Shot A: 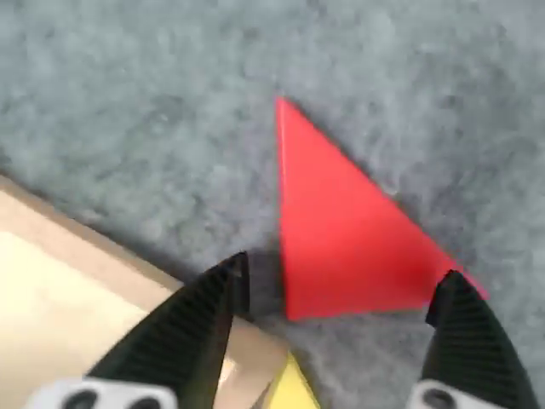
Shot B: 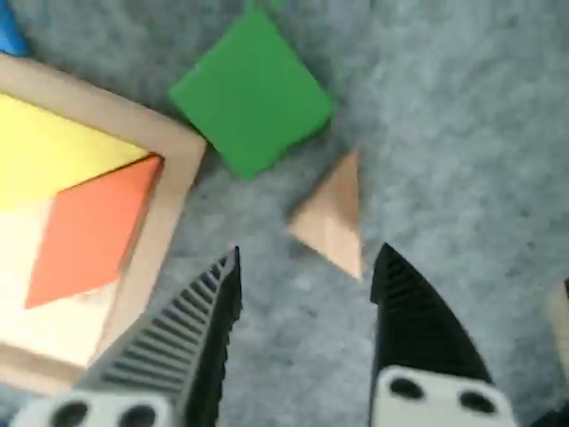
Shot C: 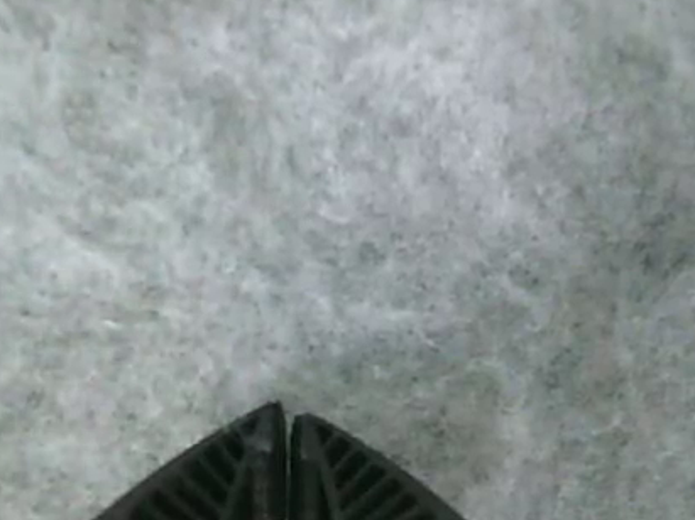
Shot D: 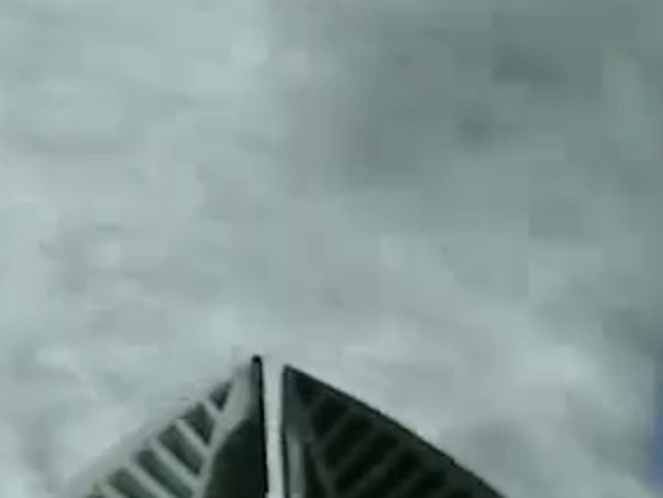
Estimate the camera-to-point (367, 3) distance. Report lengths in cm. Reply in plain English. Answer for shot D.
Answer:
14.0 cm.
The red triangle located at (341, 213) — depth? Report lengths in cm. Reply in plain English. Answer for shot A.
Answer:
12.0 cm.
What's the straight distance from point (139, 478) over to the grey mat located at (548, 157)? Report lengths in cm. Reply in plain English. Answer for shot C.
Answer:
Estimated: 9.0 cm.
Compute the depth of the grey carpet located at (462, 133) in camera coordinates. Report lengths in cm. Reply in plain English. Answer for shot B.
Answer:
The camera is 12.9 cm from the grey carpet located at (462, 133).
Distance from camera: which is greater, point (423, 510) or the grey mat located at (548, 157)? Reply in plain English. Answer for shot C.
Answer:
The grey mat located at (548, 157) is the more distant one.
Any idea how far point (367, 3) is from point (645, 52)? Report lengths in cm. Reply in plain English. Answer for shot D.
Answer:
About 3.7 cm, straight-line.
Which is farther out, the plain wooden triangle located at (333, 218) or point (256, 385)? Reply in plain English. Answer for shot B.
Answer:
Point (256, 385) is deeper.
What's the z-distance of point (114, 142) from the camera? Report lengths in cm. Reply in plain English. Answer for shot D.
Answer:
I'd estimate 14.9 cm.
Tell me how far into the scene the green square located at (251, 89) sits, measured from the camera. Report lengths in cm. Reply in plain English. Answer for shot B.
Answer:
The green square located at (251, 89) sits about 11.4 cm away.
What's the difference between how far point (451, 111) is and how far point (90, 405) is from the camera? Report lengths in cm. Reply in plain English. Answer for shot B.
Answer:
It's 5.7 cm farther away.
